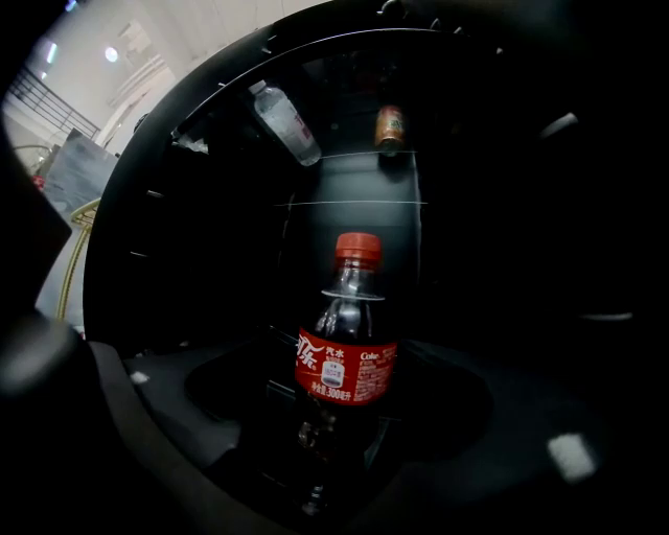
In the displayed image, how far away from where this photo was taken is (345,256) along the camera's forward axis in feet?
0.30

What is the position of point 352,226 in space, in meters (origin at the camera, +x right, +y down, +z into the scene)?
(0.043, -0.072, 0.312)

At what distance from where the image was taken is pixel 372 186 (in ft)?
1.02

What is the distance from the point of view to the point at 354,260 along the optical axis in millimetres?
91

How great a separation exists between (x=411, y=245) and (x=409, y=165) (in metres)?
0.18

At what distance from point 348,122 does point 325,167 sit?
0.18 metres

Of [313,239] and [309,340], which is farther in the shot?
[313,239]

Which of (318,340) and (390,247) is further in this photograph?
(390,247)

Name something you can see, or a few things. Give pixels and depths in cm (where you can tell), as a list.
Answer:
- brown can (391, 128): 25.3 cm
- soda bottle (346, 355): 6.5 cm
- clear water bottle (289, 123)

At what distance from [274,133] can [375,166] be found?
0.755 feet

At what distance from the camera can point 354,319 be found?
0.07 meters

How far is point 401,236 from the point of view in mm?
278

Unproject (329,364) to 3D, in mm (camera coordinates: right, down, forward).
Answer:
(-1, 47, 66)

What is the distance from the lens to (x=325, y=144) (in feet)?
1.21

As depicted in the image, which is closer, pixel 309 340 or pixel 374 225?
pixel 309 340

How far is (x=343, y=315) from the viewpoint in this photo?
0.248ft

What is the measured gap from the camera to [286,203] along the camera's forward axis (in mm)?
349

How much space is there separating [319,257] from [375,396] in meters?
0.27
